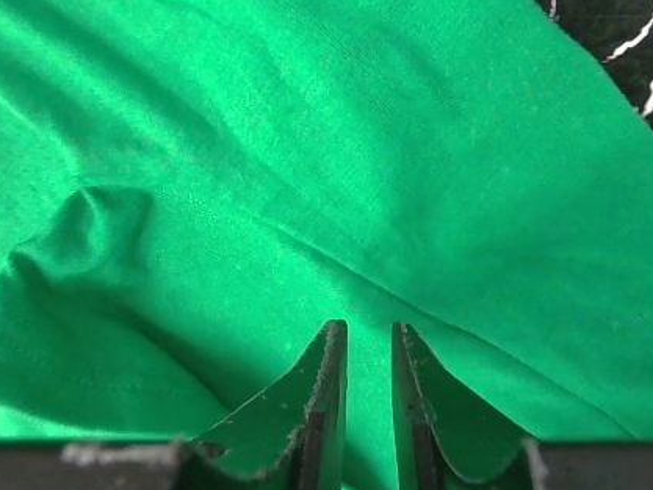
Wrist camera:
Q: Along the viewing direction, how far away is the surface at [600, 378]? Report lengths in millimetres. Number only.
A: 165
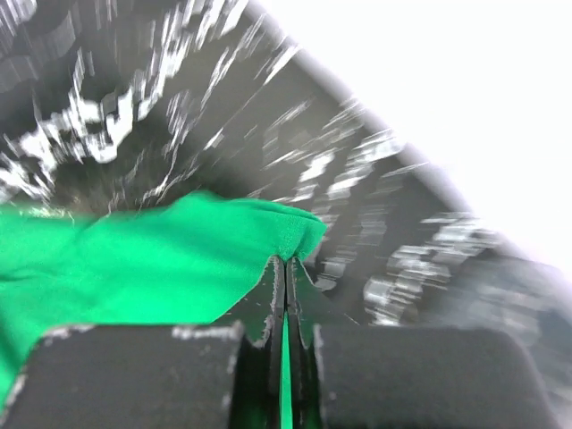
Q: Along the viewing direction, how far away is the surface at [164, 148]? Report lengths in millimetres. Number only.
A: 342
